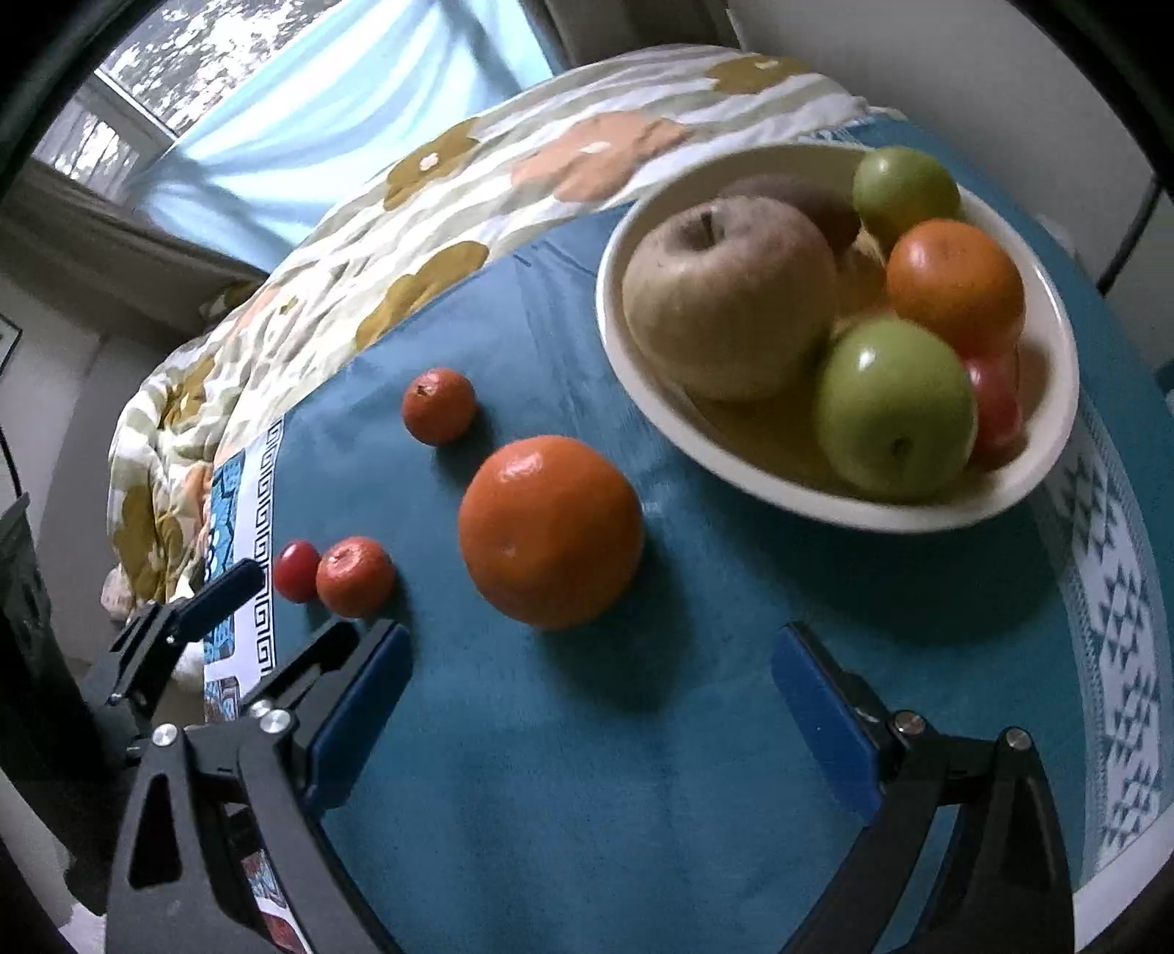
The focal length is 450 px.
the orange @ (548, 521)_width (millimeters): 58
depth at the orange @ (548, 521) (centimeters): 12
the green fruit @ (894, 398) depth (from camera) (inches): 4
